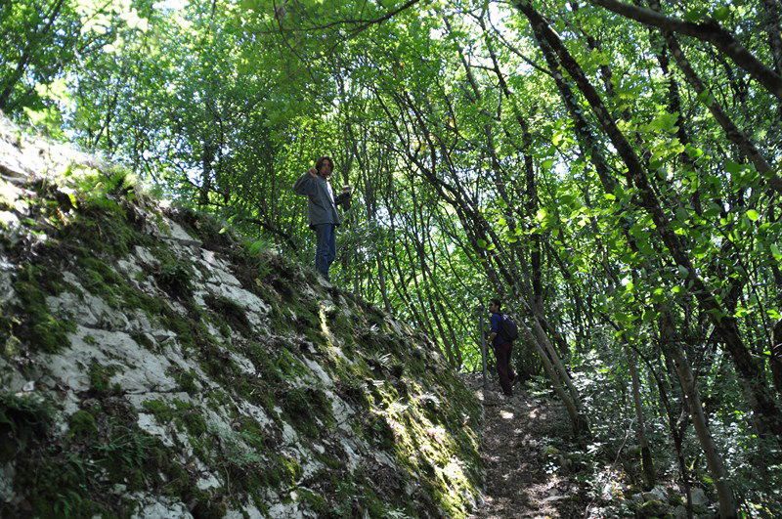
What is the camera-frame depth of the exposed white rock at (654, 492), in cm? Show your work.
Opposite edges: (642, 493), (667, 495)
True size across the line of sight ≈ 28.2 cm
Size in the image = √((667 - 642)² + (495 - 493)²) = 25 px
Focal length ≈ 530 px
Depth = focal length × true size / size in the image = 530 × 28.2 / 25 = 597.8 cm
